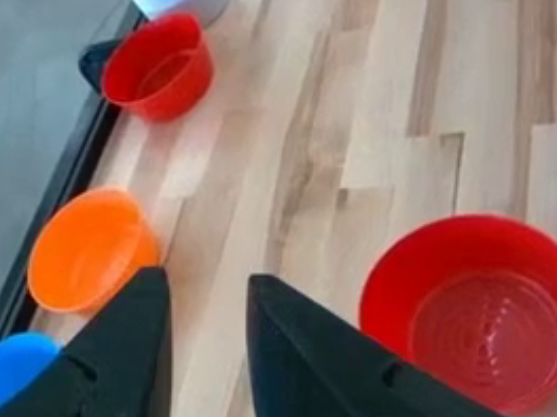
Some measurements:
In camera coordinates, pixel (56, 346) has a depth of 0.527 m.
Measured from the camera, pixel (405, 244) is 0.440 m away.
The picture puts pixel (234, 335) at a depth of 0.511 m.
Looking through the camera, pixel (60, 68) is about 2.622 m away.
Pixel (488, 331) and pixel (56, 346) are 0.312 m apart.
